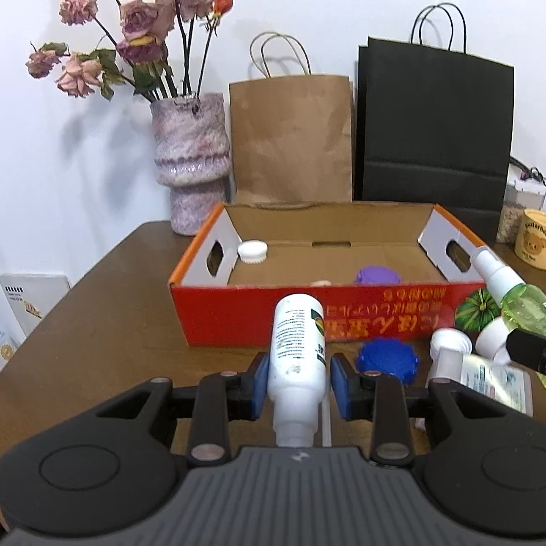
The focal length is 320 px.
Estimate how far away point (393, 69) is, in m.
0.38
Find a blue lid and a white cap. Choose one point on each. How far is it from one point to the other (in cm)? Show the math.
Blue lid: pixel (388, 360), depth ≈ 25.6 cm
White cap: pixel (253, 253), depth ≈ 43.4 cm
Offset in the image plane ≈ 17.7 cm
Depth offset = 43.4 - 25.6 = 17.8 cm
Total distance = √(offset in the image plane² + depth offset²) = √(17.7² + 17.8²) = 25.1 cm
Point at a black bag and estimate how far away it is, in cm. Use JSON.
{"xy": [434, 127], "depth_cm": 41.7}
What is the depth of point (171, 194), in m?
0.51
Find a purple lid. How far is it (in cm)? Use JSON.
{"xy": [377, 275], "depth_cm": 36.8}
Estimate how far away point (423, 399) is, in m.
0.09
